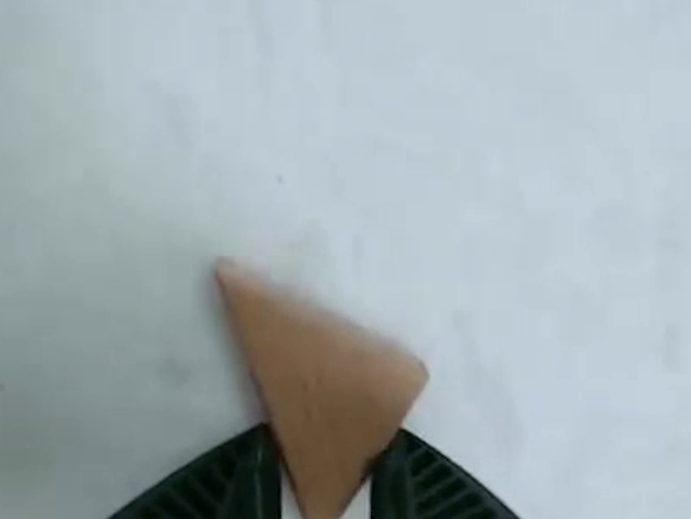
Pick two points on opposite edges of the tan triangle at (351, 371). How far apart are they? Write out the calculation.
Actual size ≈ 2.4 cm
Edge pixels: (262, 407), (407, 350)
Apparent size = √((407 − 262)² + (407 − 350)²) = 156 px
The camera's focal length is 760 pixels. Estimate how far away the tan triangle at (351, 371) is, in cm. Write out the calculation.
Distance = focal length × actual size / apparent size = 760 × 2.4 / 156 = 11.7 cm
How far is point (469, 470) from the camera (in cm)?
12.0
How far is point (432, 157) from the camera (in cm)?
10.4
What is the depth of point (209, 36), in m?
0.100
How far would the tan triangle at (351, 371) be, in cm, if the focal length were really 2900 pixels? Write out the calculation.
Distance = focal length × actual size / apparent size = 2900 × 2.4 / 156 = 44.6 cm
